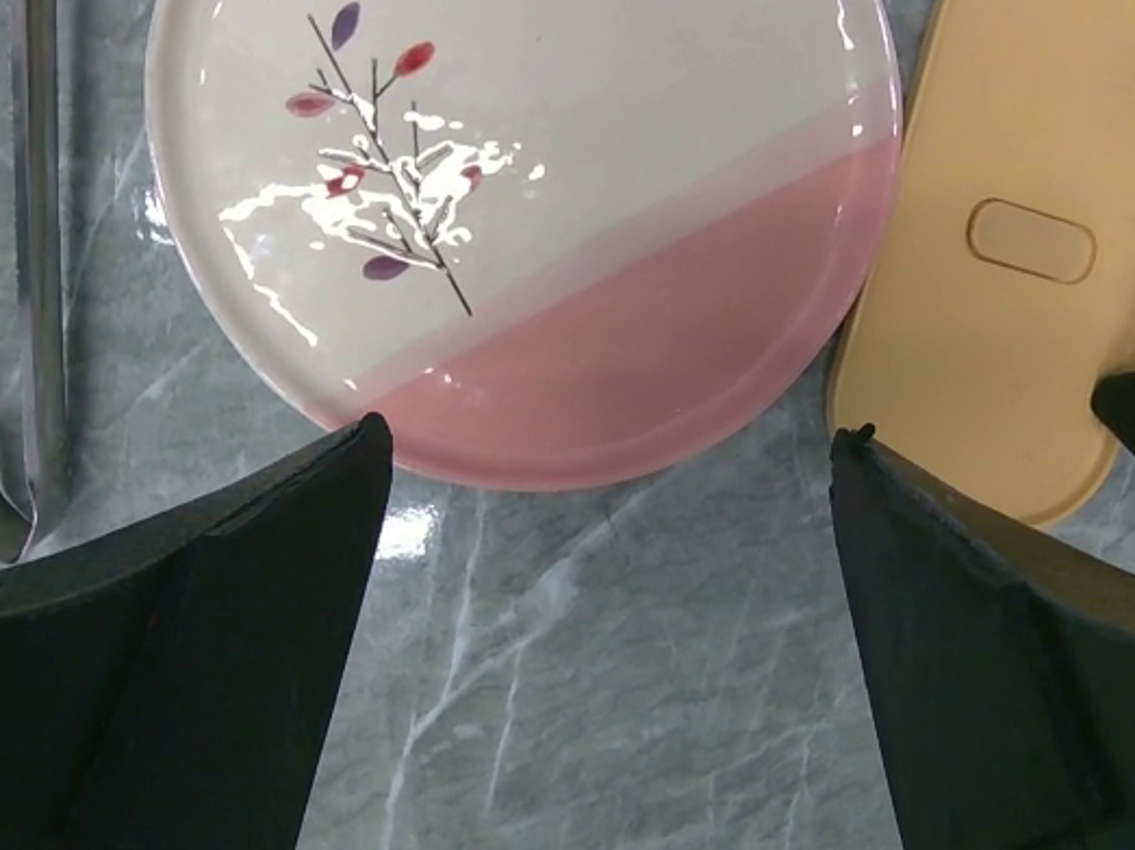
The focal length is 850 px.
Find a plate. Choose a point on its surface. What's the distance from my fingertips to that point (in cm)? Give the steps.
Where the fingertips would meet: at (607, 444), depth ≈ 14.9 cm
Plate: at (526, 100), depth ≈ 24.3 cm
Ahead = object depth - fingertip depth = 24.3 - 14.9 = 9.4 cm
Right of the fingertips ≈ -2.7 cm
Down from the fingertips ≈ -8.7 cm
Total distance = √(ahead² + right² + down²) = √(9.4² + (-2.7)² + (-8.7)²) = 13.1 cm
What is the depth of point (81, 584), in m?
0.08
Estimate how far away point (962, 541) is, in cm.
9.4
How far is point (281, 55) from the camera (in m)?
0.23
